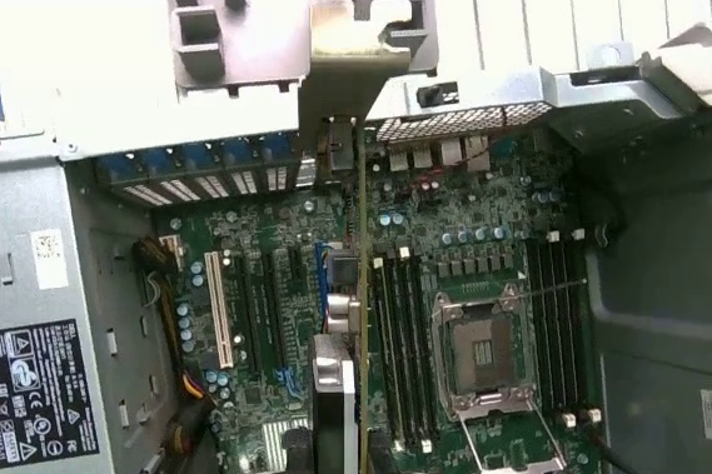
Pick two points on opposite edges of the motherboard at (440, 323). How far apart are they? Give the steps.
Real size ≈ 32.0 cm
Opposite edges: (180, 334), (589, 317)
Apparent size = √((589 - 180)² + (334 - 317)²) = 409 px
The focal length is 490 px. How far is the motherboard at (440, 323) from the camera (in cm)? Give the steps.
Distance from the camera = focal length · real size / apparent size = 490 · 32.0 / 409 = 38.3 cm
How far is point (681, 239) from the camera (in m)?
0.294
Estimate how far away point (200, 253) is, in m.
0.370
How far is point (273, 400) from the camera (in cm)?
37.8
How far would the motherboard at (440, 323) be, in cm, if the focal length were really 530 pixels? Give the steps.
Distance from the camera = focal length · real size / apparent size = 530 · 32.0 / 409 = 41.5 cm
